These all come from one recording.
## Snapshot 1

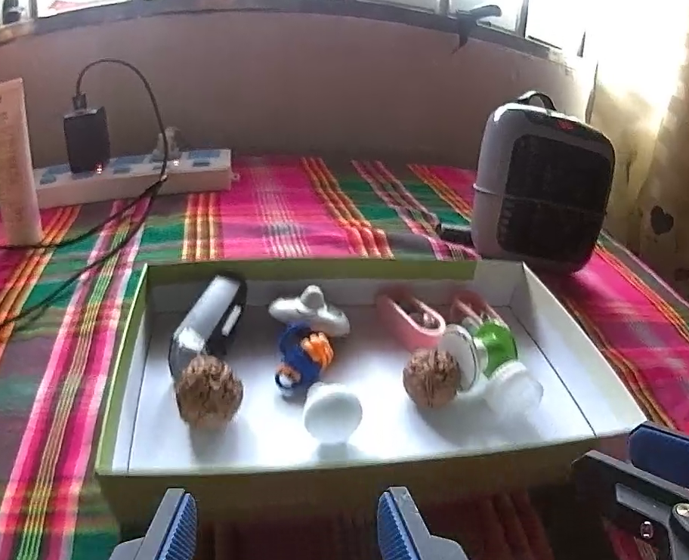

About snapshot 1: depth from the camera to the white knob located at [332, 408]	19 cm
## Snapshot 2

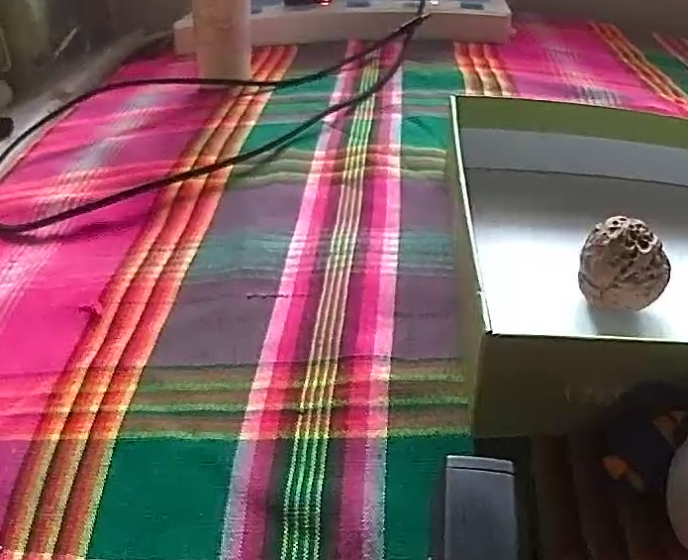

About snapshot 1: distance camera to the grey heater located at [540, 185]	34 cm
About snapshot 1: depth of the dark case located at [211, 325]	22 cm
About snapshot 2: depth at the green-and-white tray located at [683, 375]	13 cm
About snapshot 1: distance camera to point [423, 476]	16 cm
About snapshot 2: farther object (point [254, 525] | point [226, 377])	Point [226, 377]
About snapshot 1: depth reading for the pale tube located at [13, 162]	30 cm
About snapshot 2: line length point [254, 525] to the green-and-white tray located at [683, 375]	11 cm
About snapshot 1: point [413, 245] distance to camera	38 cm
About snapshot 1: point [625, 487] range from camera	11 cm
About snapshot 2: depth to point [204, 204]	25 cm
